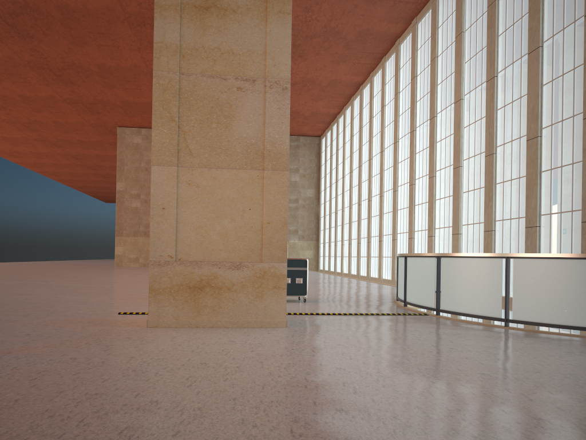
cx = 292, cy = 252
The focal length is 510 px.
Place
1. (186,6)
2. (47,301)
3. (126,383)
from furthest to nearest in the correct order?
(47,301), (186,6), (126,383)

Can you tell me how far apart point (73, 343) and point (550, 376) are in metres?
7.67

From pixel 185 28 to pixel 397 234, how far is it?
27035 millimetres

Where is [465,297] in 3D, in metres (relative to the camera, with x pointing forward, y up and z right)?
(13.13, -1.14, 4.47)

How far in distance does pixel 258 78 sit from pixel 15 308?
30.7ft

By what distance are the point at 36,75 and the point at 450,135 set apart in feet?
122

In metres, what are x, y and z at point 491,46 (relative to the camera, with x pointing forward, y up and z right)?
(23.37, 9.52, 9.15)

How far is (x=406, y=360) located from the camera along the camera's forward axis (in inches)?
314

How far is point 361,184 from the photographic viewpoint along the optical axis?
45876 millimetres

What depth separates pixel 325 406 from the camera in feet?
17.8

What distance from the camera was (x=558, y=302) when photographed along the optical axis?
36.6 ft

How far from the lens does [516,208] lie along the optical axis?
21.4 m

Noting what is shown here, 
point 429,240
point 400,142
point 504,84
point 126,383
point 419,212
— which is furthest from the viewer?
point 400,142

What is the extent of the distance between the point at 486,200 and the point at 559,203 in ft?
16.5

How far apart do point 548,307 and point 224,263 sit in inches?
287

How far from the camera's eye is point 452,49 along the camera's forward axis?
27.8 metres

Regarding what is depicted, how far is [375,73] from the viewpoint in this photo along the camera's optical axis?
42.2 metres

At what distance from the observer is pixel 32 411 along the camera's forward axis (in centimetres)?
505

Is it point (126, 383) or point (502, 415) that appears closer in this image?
point (502, 415)

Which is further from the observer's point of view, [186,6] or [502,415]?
[186,6]

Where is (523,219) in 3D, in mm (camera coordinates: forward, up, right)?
(20841, 1402, 9479)

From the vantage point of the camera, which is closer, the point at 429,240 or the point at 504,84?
the point at 504,84

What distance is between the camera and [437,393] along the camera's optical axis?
19.8ft
